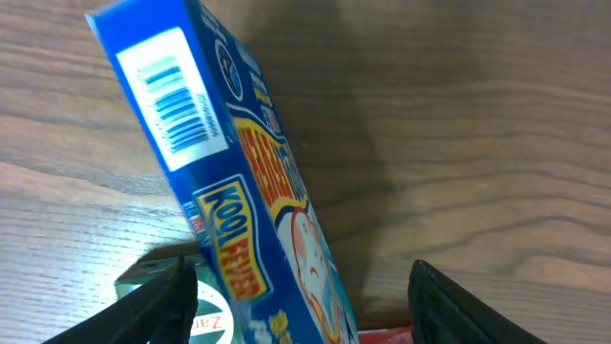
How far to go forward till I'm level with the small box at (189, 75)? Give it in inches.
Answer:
About 0.5 in, forward only.
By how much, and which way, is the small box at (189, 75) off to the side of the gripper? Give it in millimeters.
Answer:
30 mm left to line up with the small box at (189, 75).
